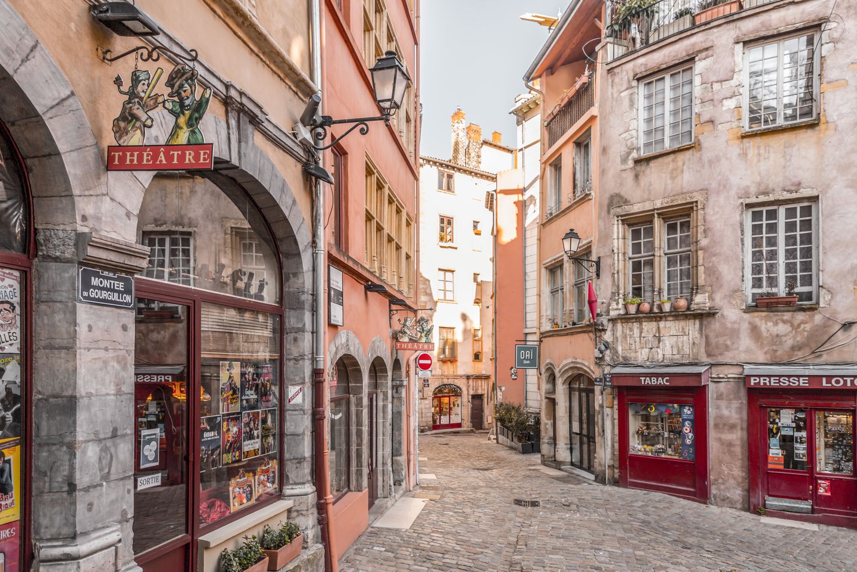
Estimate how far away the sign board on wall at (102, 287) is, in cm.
385.4
